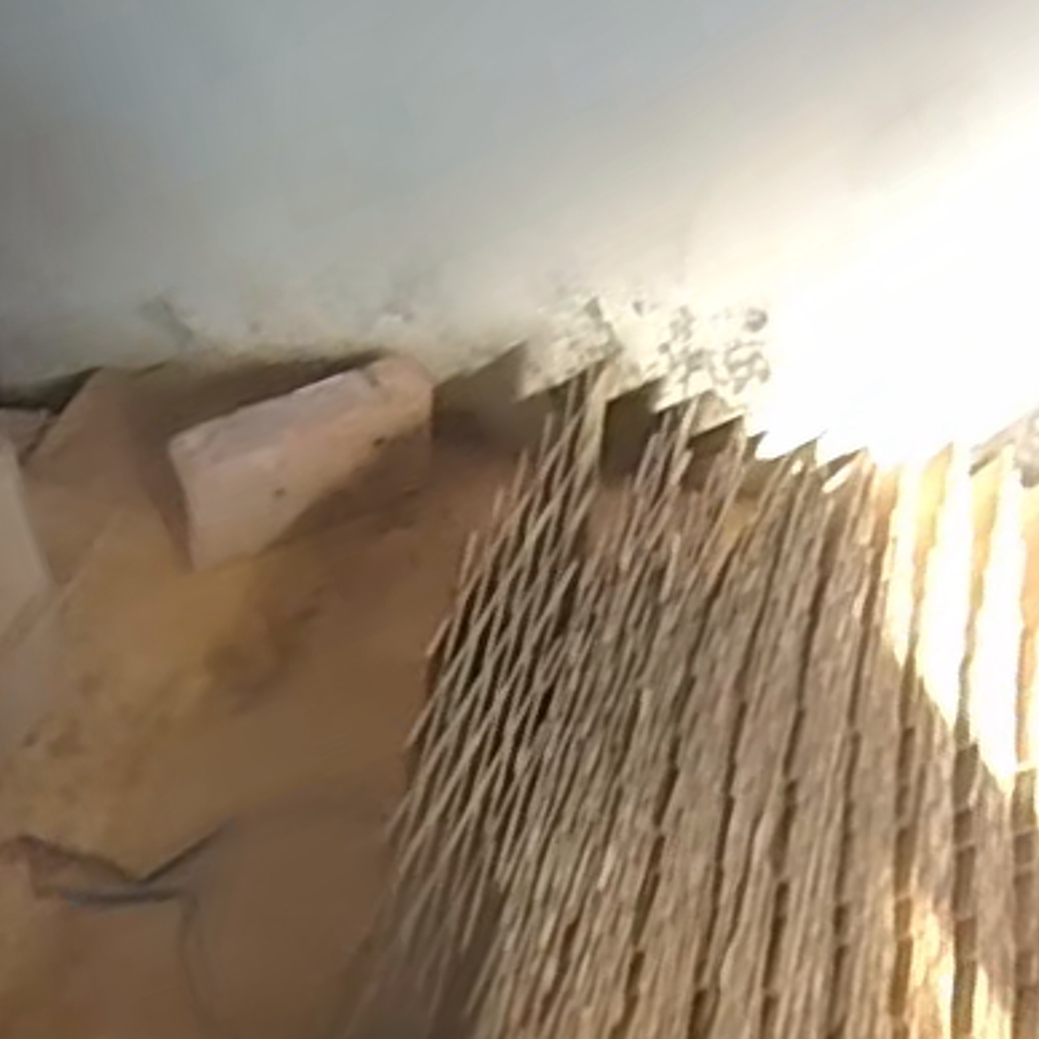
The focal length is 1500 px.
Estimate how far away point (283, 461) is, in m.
1.282
